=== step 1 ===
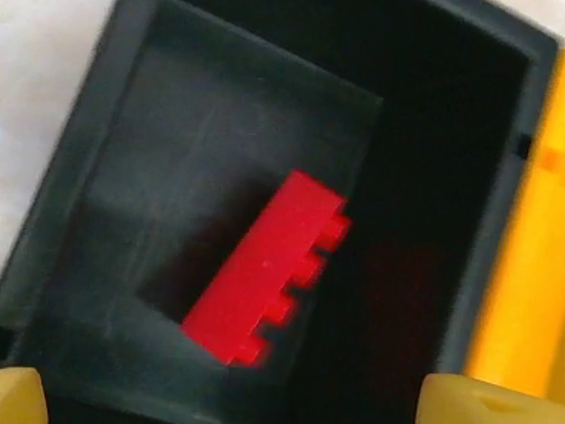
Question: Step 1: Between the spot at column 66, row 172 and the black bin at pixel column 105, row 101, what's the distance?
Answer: about 0.7 in

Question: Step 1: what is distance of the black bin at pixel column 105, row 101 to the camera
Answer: about 5.1 in

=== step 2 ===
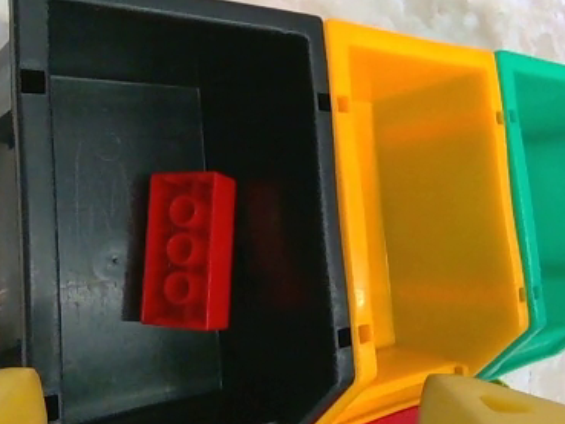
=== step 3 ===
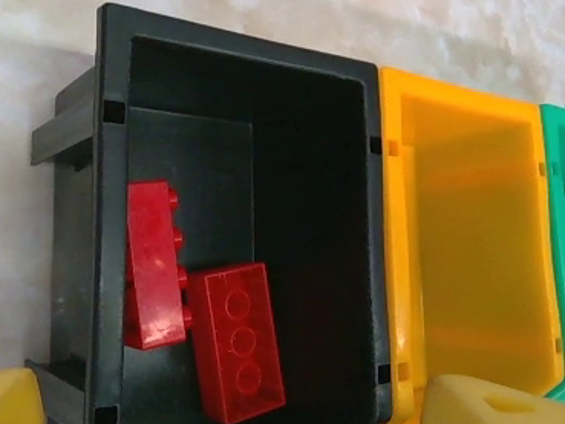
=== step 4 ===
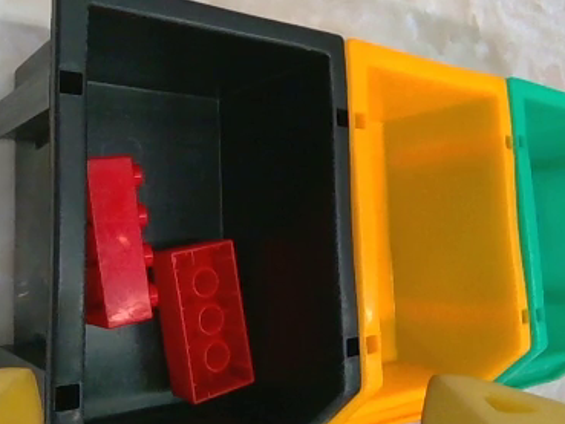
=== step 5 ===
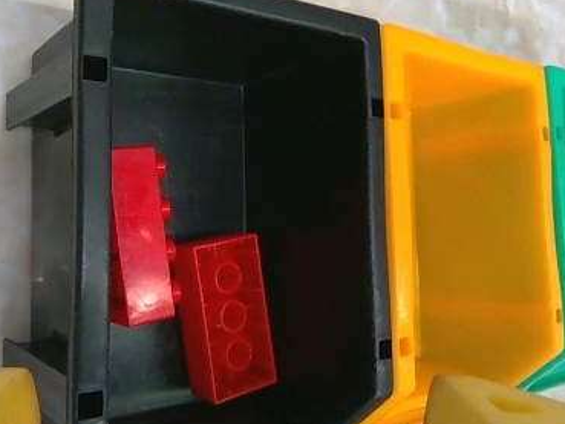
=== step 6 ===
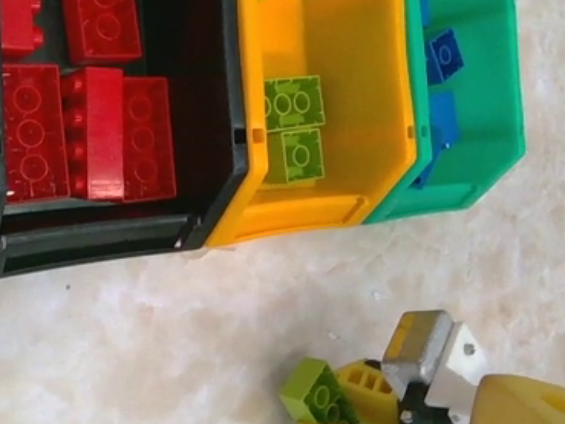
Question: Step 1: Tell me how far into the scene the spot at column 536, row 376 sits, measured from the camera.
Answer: about 10.8 in

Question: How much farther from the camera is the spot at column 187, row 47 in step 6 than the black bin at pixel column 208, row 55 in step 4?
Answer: 2.7 in

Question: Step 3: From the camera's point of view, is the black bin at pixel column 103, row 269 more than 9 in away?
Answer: no

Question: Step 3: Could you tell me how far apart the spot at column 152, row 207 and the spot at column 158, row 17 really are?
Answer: about 2.9 in

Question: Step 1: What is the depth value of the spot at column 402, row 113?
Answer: about 8.9 in

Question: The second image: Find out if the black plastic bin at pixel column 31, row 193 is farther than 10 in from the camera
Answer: no

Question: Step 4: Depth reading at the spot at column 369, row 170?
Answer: about 9.8 in

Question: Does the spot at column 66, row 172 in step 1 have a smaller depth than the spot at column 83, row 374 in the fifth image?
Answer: yes

